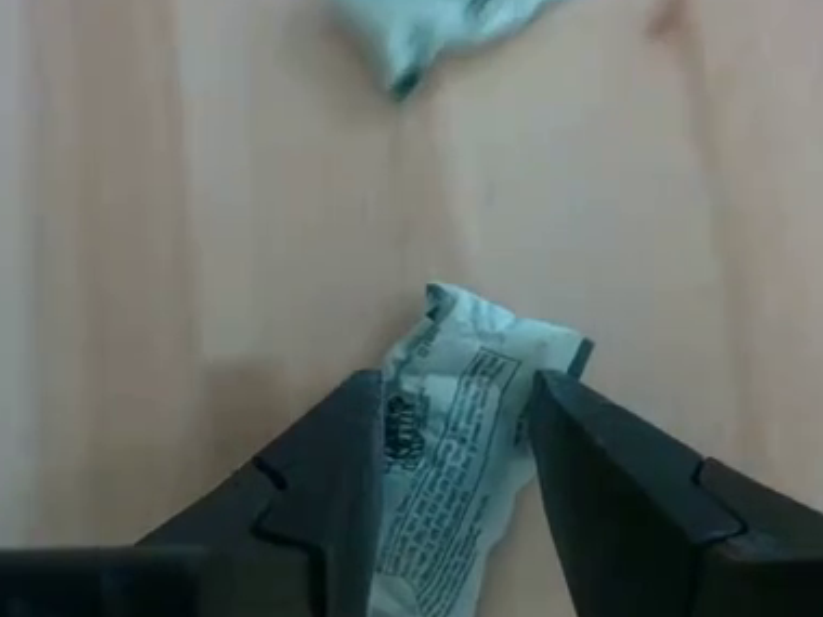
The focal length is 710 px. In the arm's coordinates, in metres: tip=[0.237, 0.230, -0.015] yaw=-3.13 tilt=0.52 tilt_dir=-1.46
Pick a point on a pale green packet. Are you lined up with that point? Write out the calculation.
Pale green packet: at (462, 366)
Going straight down, the gripper lands at: (475, 408)
Gap right in the image ≈ -0.002 m
Gap up in the image ≈ 0.006 m
Image right, in the arm's axes = (cos(yaw), sin(yaw)) = (cos(-3.13), sin(-3.13)) = (-1.000, -0.012)
Image up, in the arm's axes = (-sin(yaw), cos(yaw)) = (0.012, -1.000)
Move = gap right × image right + gap up × image up = -0.002 × (-1.000, -0.012) + 0.006 × (0.012, -1.000) = (0.002, -0.006) m
Goal = tip + move = (0.237, 0.230) + (0.002, -0.006) = (0.239, 0.224) m
Length of the move = √(0.002² + (-0.006)²) = 0.006 m
Lined up (within 0.02 m)? 0.006 < 0.02, so yes
